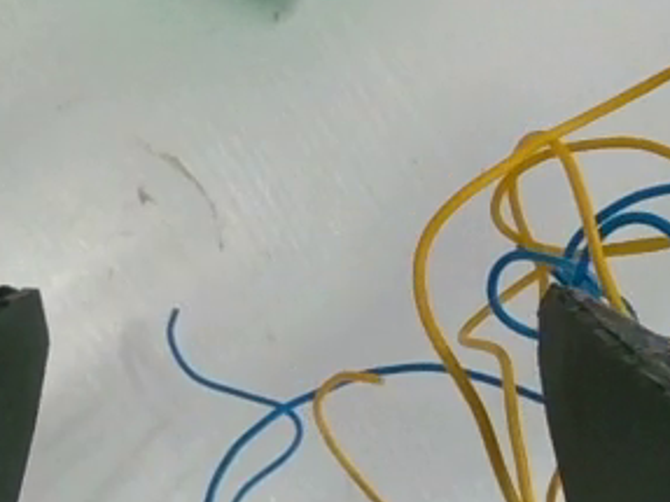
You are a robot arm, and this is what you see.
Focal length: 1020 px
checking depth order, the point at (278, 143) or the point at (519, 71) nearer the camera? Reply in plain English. The point at (278, 143), I think.
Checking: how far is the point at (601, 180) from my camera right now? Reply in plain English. The depth is 429 millimetres.
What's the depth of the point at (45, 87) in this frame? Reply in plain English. Estimated at 300 millimetres.
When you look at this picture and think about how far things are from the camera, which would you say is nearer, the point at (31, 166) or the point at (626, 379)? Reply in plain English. It's the point at (626, 379).
